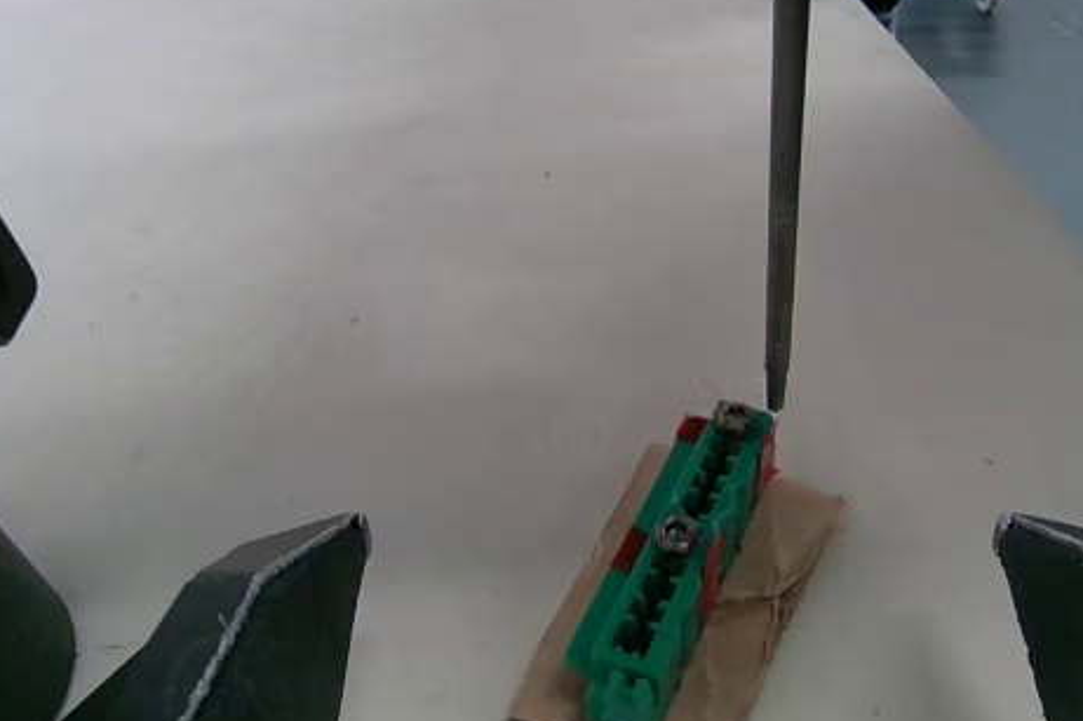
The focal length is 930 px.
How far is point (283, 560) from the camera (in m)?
0.079
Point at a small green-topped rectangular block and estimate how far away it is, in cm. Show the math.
Pixel: (630, 649)
Edges: (618, 552), (714, 595)
Size in pixels = √((714 - 618)² + (595 - 552)²) = 105 px
Physical size ≈ 1.3 cm
Distance from the camera = focal length · physical size / size in pixels = 930 · 1.3 / 105 = 11.5 cm
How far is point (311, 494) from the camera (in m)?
0.141
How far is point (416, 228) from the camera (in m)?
0.191
